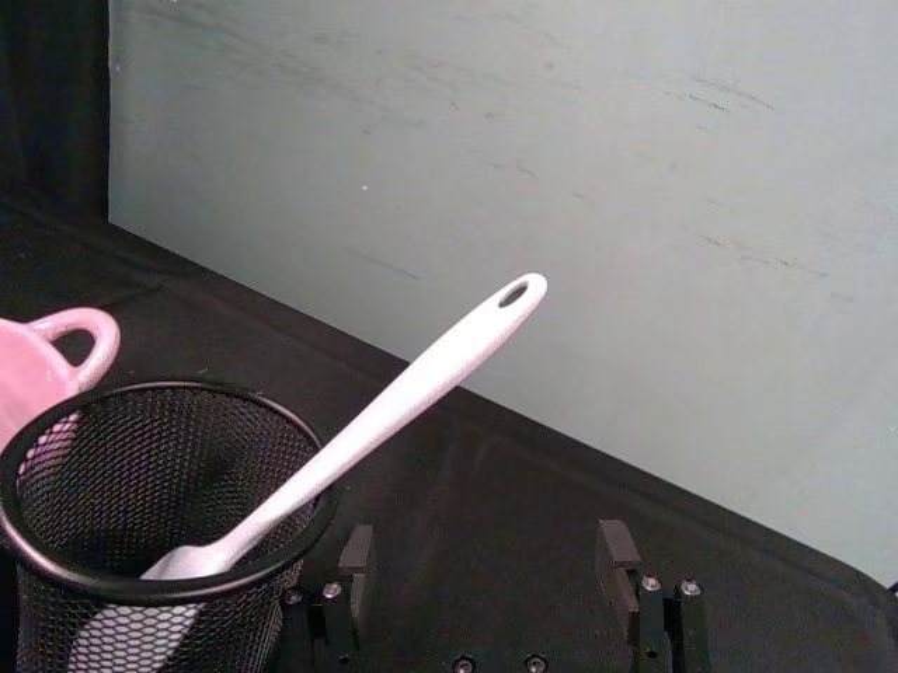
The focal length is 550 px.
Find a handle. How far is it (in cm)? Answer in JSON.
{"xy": [472, 340], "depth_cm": 16.3}
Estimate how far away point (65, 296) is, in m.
0.387
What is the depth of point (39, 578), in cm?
12.6
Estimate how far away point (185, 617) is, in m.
0.135
